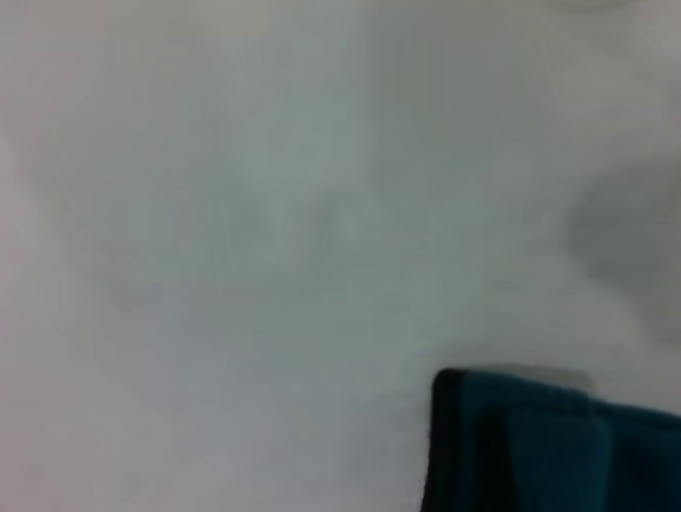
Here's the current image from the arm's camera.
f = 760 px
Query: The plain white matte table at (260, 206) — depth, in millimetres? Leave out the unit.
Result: 195
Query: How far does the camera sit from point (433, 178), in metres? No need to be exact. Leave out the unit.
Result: 0.20
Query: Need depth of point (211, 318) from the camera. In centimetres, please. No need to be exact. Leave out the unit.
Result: 19
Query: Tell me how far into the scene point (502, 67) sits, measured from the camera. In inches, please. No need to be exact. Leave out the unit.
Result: 8
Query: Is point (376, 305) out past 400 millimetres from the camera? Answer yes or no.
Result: No
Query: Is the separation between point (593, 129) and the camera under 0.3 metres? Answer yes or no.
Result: Yes
